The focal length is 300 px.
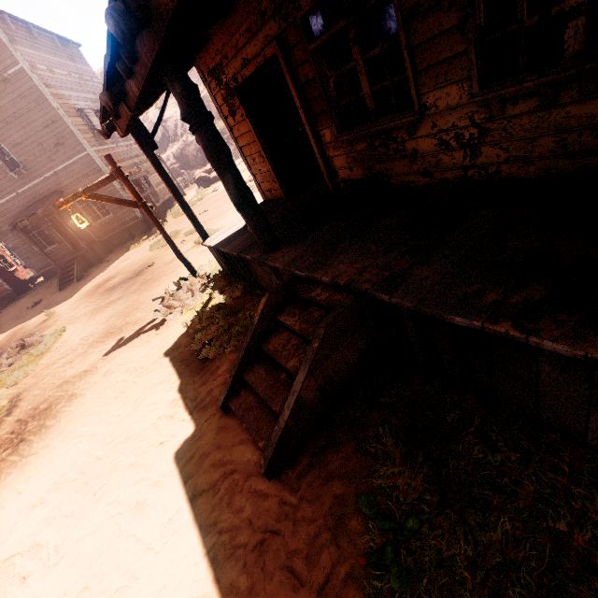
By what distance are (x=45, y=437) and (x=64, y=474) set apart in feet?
4.86

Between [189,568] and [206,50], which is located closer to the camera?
[189,568]

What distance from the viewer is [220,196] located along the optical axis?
700 inches

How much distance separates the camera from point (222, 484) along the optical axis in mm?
3002

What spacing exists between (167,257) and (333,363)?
10666mm

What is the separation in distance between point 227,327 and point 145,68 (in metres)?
3.71

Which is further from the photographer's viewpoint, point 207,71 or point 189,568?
point 207,71

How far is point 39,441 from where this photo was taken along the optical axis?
516 cm

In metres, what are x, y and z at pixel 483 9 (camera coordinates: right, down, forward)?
(1.56, -2.44, 2.52)

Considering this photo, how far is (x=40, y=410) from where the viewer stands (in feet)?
20.0

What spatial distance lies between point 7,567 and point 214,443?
263 centimetres

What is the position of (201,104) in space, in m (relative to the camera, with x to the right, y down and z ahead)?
(-1.15, -2.29, 3.51)

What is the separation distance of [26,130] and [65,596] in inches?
806

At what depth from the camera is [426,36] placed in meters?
2.86

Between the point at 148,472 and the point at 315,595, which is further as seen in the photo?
the point at 148,472

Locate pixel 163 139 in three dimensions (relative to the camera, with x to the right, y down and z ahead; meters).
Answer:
(-17.32, -20.30, 38.09)

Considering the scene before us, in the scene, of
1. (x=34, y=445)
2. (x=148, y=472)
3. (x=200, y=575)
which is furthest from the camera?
(x=34, y=445)

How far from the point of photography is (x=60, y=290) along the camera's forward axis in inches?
627

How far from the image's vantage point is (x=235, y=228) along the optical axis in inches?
257

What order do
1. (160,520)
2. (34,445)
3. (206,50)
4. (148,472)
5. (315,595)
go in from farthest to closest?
(206,50), (34,445), (148,472), (160,520), (315,595)

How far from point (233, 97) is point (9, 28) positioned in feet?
56.2

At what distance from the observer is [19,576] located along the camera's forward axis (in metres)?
3.17

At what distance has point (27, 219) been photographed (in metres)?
15.3
